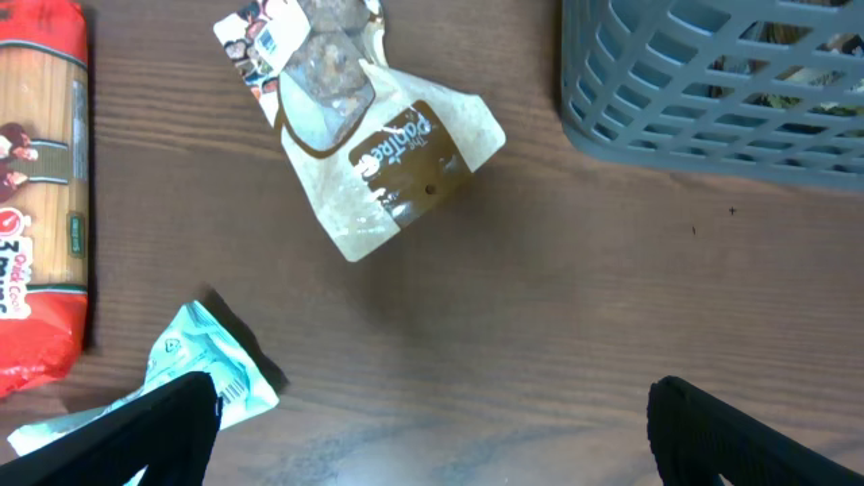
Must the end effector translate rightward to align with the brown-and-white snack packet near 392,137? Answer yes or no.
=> no
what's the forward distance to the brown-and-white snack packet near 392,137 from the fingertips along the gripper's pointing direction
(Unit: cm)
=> 23.7
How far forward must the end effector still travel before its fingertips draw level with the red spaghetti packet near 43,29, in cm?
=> 28.6
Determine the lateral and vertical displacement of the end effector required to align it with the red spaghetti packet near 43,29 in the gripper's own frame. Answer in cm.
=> left 28.9, then up 7.3
